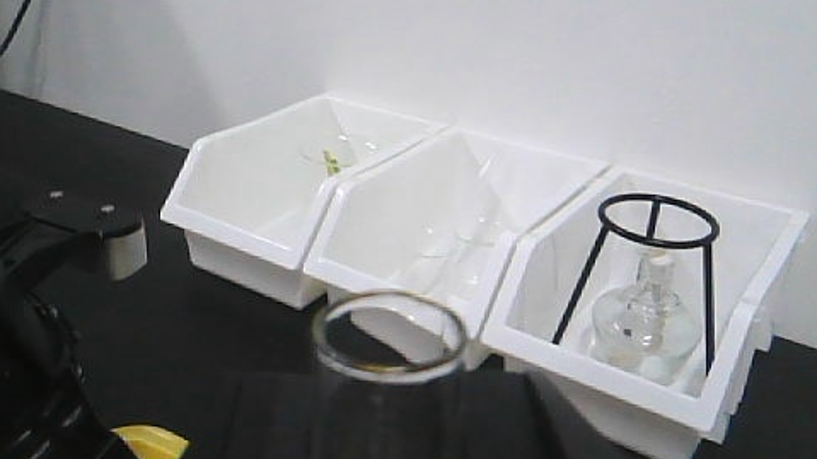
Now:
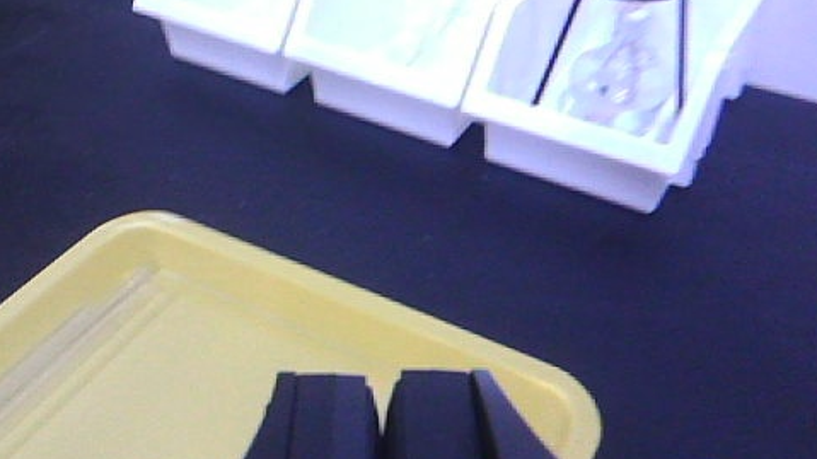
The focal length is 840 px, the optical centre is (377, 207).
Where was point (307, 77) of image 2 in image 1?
[323, 296]
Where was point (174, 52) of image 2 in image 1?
[195, 260]
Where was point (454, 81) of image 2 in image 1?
[473, 311]
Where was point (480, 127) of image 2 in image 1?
[499, 358]
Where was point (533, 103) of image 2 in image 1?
[554, 340]
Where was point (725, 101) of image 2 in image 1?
[756, 353]
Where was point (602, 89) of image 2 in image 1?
[626, 332]
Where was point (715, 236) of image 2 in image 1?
out of view
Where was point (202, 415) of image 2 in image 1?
out of view
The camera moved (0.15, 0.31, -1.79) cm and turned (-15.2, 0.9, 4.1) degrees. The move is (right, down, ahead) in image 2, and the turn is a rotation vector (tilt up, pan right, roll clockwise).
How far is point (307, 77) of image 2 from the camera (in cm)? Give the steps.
Same point in image 1: (323, 296)
Lens distortion: small
With the camera's turn undone = (323, 296) rotated by (15.2, -0.9, -4.1) degrees = (308, 76)
Parallax in x = 308 - 307 = 1 px, too small to triangulate
Depth ~ 73.5 cm
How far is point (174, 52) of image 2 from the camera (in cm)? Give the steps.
Same point in image 1: (195, 260)
Lens distortion: small
With the camera's turn undone = (195, 260) rotated by (15.2, -0.9, -4.1) degrees = (174, 49)
Parallax in y = 49 - 52 = -3 px, too small to triangulate
Depth ~ 76.7 cm
